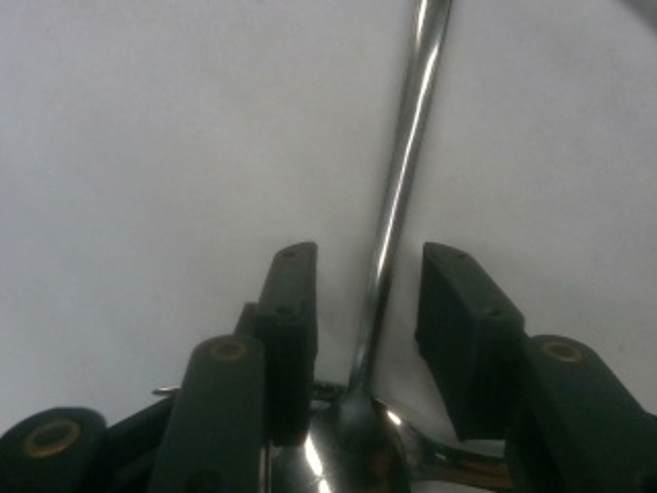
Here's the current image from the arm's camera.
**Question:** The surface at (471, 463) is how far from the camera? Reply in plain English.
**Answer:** In camera coordinates, the surface at (471, 463) has a depth of 0.088 metres.

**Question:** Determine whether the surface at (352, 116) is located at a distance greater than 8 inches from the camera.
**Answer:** No.

